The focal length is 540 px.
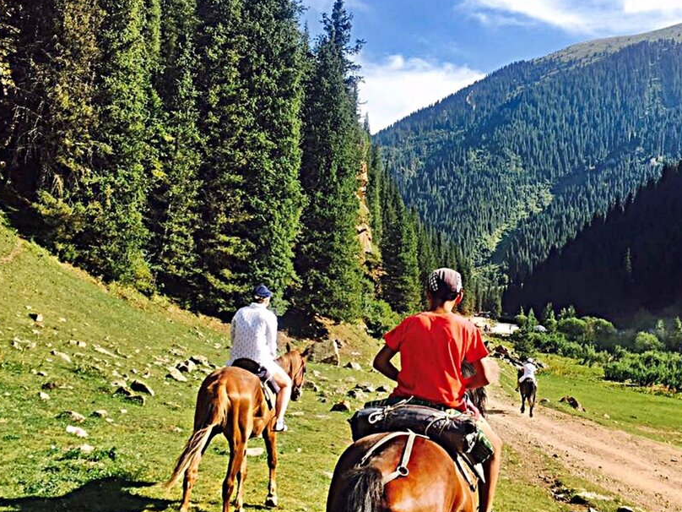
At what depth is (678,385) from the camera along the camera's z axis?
5854 cm

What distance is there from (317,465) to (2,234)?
19087mm

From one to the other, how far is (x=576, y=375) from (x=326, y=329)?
136 ft

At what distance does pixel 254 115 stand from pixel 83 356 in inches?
976

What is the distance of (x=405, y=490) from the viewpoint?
4569 mm

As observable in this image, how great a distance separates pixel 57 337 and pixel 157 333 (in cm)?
770

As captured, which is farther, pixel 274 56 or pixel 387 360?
pixel 274 56

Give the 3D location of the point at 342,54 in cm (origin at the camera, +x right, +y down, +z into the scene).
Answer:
(20, -2130, 5728)

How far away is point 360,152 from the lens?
74.1m

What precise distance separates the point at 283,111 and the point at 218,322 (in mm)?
16284

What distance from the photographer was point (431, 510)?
4.68m

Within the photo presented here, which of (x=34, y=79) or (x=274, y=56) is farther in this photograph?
(x=274, y=56)

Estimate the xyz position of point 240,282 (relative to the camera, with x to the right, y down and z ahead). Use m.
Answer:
(-6.53, 1.76, 35.93)

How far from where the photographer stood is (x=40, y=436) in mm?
10911

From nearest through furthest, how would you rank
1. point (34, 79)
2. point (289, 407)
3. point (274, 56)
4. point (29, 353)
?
point (29, 353)
point (289, 407)
point (34, 79)
point (274, 56)

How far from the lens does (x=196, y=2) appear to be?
48252 mm

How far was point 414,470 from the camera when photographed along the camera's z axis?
4832 millimetres

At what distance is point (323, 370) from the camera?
31146 mm

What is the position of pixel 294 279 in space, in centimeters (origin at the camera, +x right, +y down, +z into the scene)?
(-345, 174, 4056)

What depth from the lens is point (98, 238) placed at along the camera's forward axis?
2947cm

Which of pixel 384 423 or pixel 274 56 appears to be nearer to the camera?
pixel 384 423

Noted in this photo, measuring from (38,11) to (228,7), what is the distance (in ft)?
45.2

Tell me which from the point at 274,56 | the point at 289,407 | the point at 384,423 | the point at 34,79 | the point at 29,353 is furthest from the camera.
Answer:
the point at 274,56
